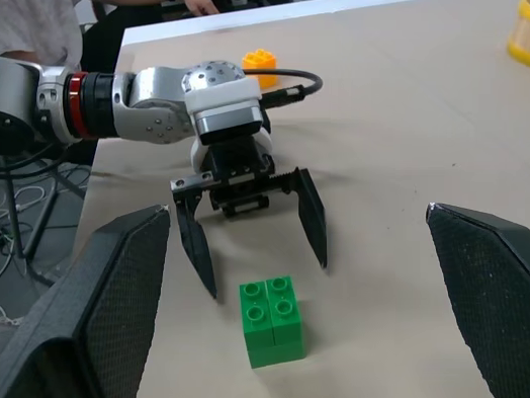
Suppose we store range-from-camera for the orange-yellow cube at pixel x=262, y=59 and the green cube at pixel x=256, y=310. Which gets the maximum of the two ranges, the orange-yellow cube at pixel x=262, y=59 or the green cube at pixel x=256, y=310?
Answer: the orange-yellow cube
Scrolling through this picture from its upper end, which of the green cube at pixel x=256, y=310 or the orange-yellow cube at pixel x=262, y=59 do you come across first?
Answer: the orange-yellow cube
